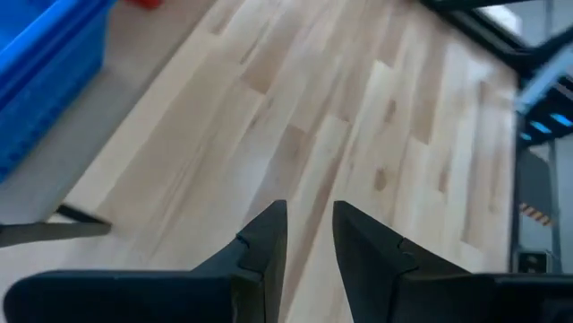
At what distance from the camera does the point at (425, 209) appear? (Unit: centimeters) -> 43 centimeters.
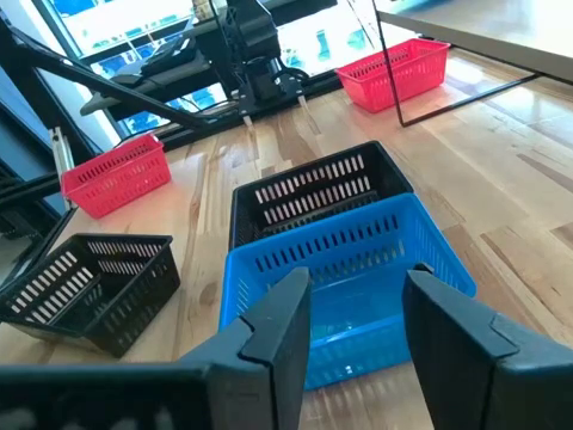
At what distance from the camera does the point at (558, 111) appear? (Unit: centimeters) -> 41 centimeters.
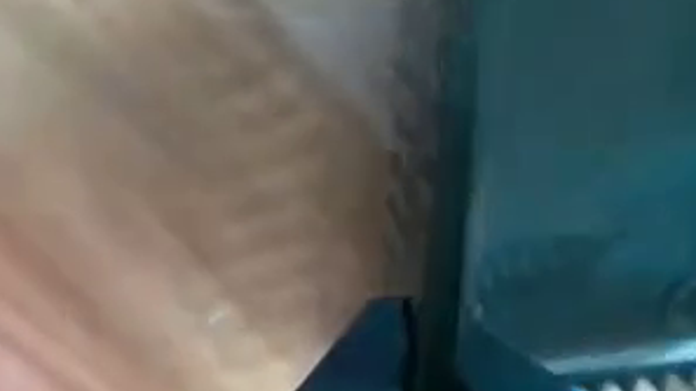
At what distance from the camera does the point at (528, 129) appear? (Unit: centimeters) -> 13 centimeters.
